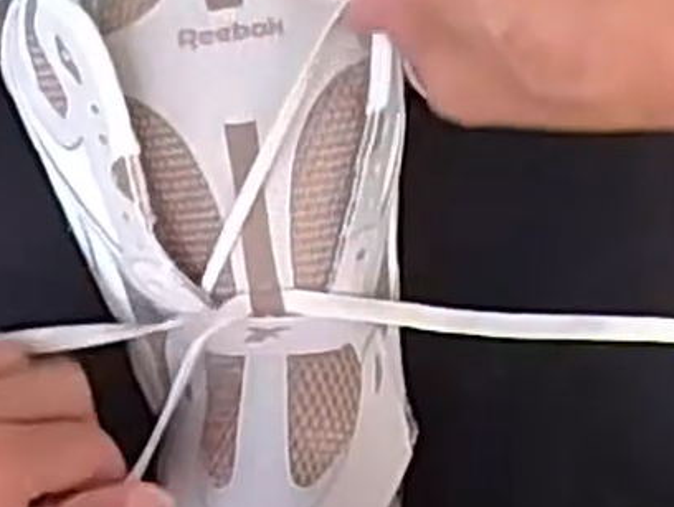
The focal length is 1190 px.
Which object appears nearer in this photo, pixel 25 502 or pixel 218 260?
pixel 25 502

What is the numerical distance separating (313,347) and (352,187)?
54 millimetres

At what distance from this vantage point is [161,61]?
385 millimetres

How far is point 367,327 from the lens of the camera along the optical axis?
15.98 inches

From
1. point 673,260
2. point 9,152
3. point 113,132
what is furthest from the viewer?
point 673,260

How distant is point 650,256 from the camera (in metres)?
0.452

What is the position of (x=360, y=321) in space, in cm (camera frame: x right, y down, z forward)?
(0.8, 2.3, 39.9)

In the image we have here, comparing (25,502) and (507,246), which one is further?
(507,246)

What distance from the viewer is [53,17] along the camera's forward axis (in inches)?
14.49

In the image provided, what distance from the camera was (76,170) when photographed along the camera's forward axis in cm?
39.0

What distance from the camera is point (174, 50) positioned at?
0.384m

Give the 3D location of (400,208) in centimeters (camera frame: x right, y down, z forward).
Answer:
(2.3, -1.6, 43.2)

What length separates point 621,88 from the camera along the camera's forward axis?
0.277m

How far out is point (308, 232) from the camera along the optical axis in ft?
1.274

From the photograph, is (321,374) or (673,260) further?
(673,260)

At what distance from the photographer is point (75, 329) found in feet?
1.322

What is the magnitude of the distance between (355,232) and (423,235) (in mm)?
52

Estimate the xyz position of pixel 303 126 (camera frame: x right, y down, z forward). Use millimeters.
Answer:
(-11, -41, 382)

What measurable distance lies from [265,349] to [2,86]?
0.444 ft

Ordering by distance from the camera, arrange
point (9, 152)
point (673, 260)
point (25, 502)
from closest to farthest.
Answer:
point (25, 502), point (9, 152), point (673, 260)

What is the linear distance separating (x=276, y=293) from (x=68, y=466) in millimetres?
85

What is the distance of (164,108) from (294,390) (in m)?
0.102

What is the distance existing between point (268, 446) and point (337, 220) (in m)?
0.077
